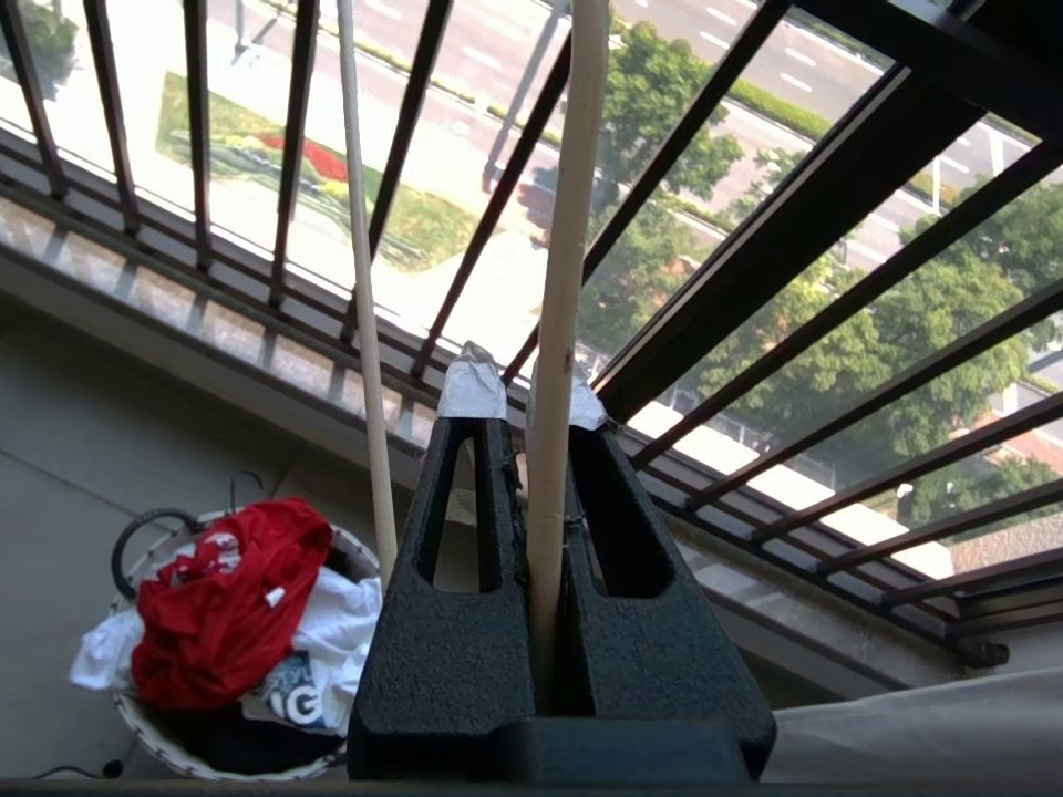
- Is less or more of the laundry basket at x=354, y=562 found on the photo's left half than on its right half?
[a] less
[b] more
- b
- To centre the laundry basket at x=354, y=562 in the shot, which way should the camera pan, right or left?
[a] right
[b] left
- b
- Should a planner that only sees the left half of the picture be able to grasp the red garment at x=216, y=638?
[a] no
[b] yes
- b
